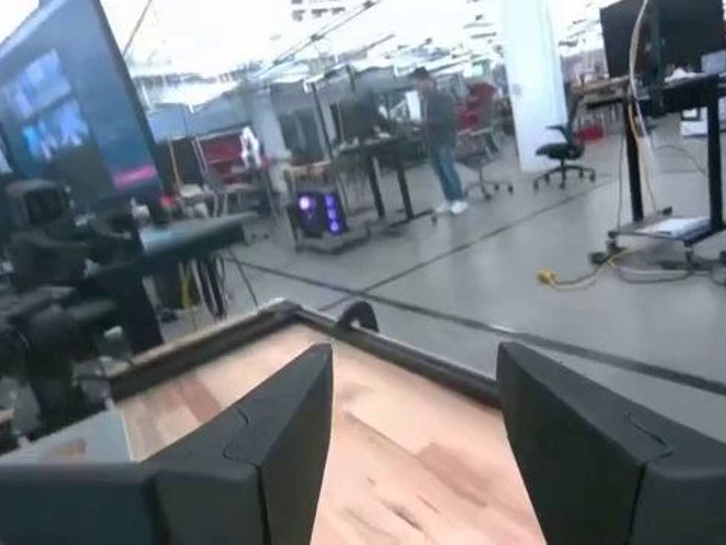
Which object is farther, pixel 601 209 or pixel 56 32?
pixel 601 209

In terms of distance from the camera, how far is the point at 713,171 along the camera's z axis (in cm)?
287.4

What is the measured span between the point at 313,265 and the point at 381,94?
7.230 ft

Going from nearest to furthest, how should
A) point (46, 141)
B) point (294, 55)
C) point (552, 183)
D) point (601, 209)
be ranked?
point (46, 141) → point (601, 209) → point (294, 55) → point (552, 183)

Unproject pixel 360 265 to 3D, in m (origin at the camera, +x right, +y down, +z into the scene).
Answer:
(-0.021, -0.060, 4.370)

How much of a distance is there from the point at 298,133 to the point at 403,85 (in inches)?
50.99

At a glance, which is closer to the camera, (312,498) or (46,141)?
(312,498)

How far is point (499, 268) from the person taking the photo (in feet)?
11.404

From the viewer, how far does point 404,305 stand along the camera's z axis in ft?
10.631

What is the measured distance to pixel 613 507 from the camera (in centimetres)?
6.3

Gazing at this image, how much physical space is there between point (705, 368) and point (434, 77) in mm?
4523

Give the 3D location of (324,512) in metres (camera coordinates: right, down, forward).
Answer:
(-0.032, 0.197, 0.399)

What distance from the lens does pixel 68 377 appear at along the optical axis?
0.671 metres

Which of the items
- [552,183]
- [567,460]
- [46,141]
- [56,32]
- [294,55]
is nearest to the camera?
[567,460]

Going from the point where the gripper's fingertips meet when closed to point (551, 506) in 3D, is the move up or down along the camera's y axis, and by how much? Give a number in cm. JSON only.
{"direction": "down", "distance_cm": 2.0}

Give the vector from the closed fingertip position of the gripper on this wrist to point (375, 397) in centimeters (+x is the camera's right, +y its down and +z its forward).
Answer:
(0.3, 12.2, 44.2)

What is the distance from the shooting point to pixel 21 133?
1244 mm

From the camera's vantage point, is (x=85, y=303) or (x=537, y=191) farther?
(x=537, y=191)

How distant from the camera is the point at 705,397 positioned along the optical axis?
169.6 centimetres

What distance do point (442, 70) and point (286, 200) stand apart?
2.305 m

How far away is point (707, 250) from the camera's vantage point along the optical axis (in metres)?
2.886

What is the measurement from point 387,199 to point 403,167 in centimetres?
40.3

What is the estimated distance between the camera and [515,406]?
94 millimetres

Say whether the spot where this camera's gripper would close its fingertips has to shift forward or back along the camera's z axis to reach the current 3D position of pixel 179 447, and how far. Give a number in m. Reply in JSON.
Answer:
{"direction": "back", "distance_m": 0.047}

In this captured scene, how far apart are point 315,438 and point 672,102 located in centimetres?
329.4

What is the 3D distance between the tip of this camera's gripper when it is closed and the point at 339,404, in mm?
467

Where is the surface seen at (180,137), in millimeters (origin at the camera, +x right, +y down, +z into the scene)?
(-1949, -1447, 5235)
